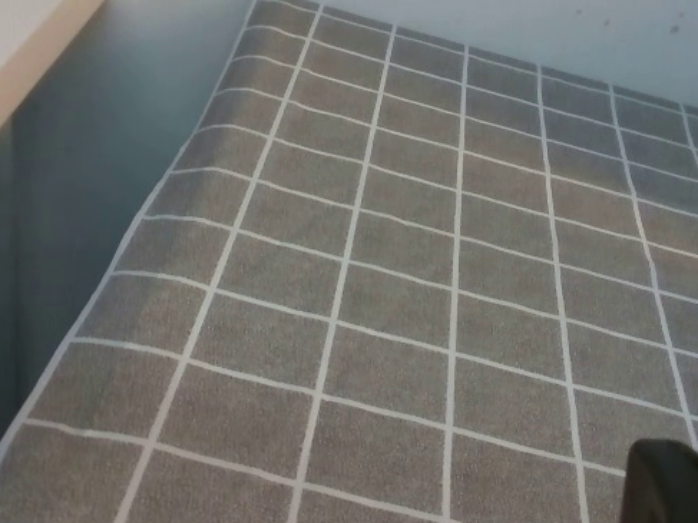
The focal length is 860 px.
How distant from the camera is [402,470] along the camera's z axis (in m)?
0.31

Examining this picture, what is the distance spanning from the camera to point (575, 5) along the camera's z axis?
59.6 centimetres

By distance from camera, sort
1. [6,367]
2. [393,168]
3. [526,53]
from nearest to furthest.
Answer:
1. [393,168]
2. [526,53]
3. [6,367]

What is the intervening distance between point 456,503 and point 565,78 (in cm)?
40.4

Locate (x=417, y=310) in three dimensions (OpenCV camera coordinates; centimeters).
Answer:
(3.1, 2.2, 38.7)

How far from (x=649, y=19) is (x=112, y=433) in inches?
18.38

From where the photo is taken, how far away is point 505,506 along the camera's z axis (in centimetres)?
31.1

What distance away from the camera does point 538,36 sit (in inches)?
24.14

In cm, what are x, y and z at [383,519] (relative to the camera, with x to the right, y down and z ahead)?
(1.2, 8.9, 29.5)

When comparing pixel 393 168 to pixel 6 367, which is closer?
pixel 393 168

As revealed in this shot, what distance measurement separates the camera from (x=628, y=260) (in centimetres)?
46.1

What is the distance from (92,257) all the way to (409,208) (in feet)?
1.43

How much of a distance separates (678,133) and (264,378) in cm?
39.5

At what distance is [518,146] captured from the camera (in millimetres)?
534

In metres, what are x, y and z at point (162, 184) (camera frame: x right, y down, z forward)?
(-0.091, -0.038, 0.428)

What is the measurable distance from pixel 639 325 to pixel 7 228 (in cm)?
52.1

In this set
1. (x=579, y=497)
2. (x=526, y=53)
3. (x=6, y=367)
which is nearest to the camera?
(x=579, y=497)

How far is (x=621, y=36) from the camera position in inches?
23.76

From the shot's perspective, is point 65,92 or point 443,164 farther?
point 65,92

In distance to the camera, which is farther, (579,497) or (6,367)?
(6,367)

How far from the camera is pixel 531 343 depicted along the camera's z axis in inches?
15.21

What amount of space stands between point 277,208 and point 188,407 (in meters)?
0.14

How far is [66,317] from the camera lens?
0.86m
